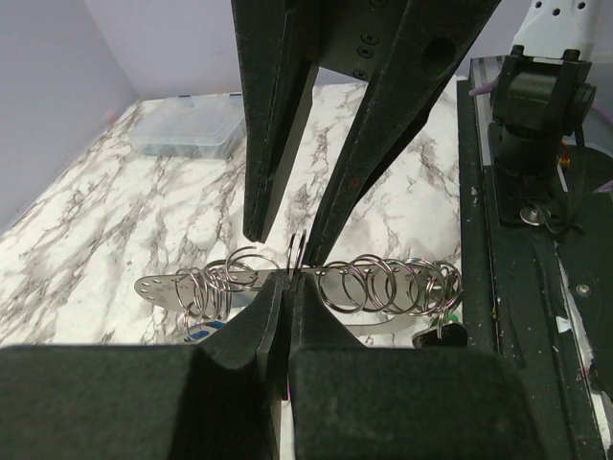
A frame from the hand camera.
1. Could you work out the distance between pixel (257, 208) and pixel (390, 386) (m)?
0.109
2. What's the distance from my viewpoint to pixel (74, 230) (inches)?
22.7
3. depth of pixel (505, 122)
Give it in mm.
402
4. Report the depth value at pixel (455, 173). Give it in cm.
49.2
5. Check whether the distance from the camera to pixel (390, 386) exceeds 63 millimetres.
No.
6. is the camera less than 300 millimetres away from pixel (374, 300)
Yes.
